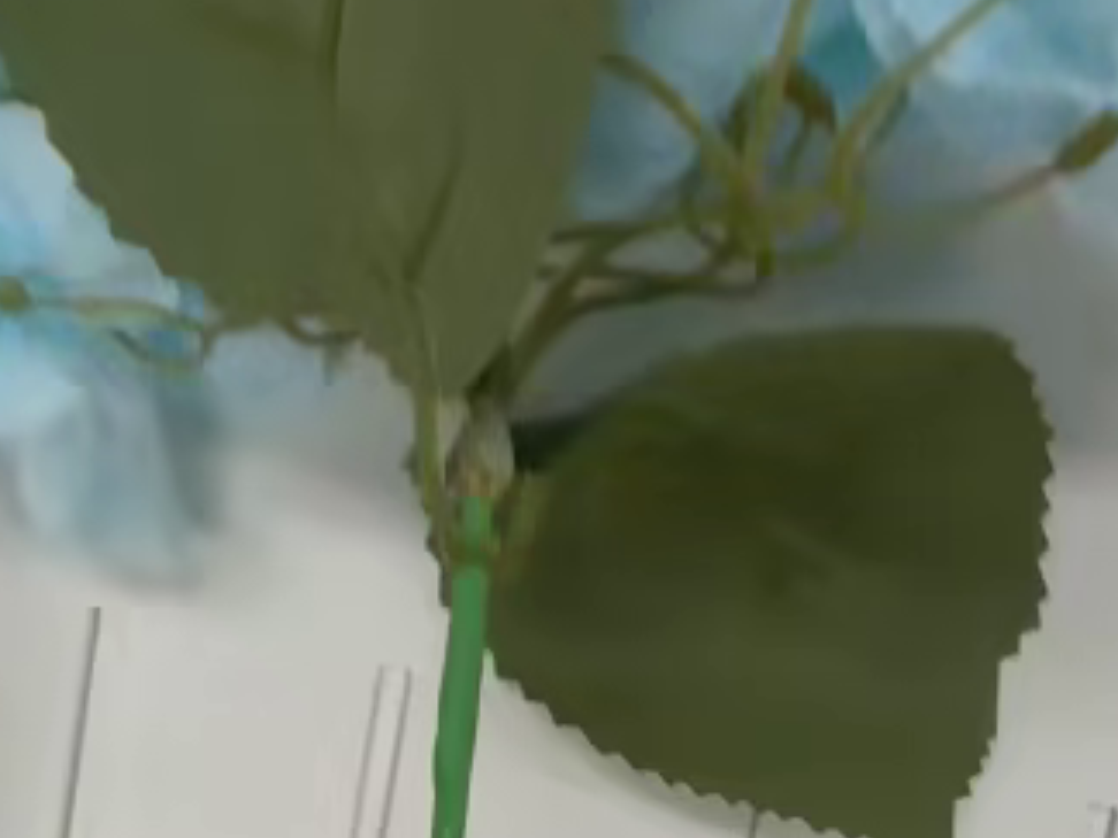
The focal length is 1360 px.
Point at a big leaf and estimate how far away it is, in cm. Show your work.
Location: (822, 581)
Opposite edges: (549, 466), (1029, 630)
Span in pixels = √((1029 − 549)² + (630 − 466)²) = 507 px
Real span ≈ 7.4 cm
Distance from the camera = focal length × real span ÷ span in pixels = 1360 × 7.4 ÷ 507 = 19.9 cm
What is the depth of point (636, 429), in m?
0.193
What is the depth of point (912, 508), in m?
0.194
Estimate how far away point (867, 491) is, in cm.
19.4
